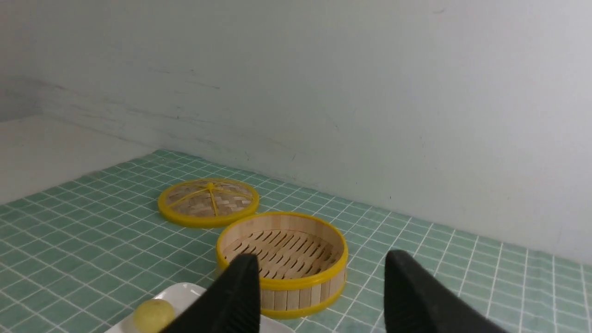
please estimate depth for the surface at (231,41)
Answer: 103.2 centimeters
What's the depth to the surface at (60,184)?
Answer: 104.6 centimeters
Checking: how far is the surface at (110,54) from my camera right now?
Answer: 128.2 centimeters
